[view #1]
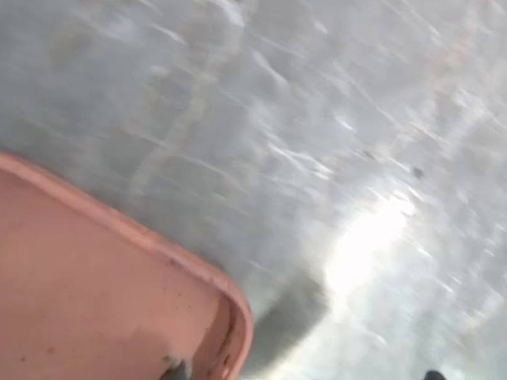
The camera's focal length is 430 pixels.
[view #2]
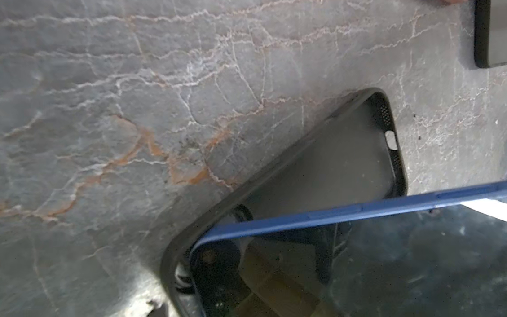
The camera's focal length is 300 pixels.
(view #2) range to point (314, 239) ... 102 mm.
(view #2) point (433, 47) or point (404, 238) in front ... Point (404, 238).
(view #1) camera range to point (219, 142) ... 105 mm.
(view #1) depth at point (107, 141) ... 98 mm.
